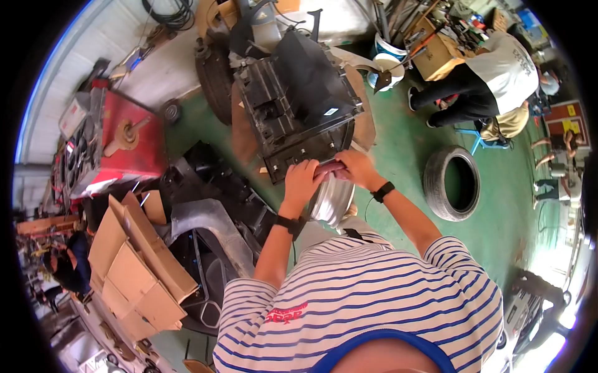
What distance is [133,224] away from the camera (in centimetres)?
76.8

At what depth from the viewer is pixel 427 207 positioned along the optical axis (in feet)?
4.313

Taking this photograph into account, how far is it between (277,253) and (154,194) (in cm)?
124.5

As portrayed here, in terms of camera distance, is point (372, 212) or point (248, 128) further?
point (372, 212)

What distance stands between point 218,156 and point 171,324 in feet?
4.066

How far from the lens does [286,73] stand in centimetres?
47.8

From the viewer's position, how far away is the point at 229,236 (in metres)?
1.041

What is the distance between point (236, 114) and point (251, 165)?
27.21 inches

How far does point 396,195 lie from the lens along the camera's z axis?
0.430 metres

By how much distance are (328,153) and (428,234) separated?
1.340 ft

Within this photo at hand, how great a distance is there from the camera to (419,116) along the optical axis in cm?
134.8

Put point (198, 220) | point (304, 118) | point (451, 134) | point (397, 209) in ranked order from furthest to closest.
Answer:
point (451, 134)
point (198, 220)
point (304, 118)
point (397, 209)

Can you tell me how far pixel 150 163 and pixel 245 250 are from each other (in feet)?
3.234

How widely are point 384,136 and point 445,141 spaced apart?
0.636 meters

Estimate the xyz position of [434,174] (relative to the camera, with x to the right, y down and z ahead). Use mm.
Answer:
(1011, -198, 1239)

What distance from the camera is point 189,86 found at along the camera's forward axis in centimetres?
119.8

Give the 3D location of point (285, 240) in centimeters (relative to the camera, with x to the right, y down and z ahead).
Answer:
(-4.6, 9.3, 43.6)

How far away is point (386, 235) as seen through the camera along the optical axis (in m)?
1.414

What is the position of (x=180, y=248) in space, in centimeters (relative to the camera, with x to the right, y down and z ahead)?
(-88.4, 34.7, 111.5)

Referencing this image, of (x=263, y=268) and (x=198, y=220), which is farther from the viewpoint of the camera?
(x=198, y=220)

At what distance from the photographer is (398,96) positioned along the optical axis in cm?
138.0

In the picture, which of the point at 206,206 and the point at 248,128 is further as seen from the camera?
the point at 206,206

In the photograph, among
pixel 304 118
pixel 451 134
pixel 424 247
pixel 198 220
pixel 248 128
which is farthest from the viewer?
pixel 451 134
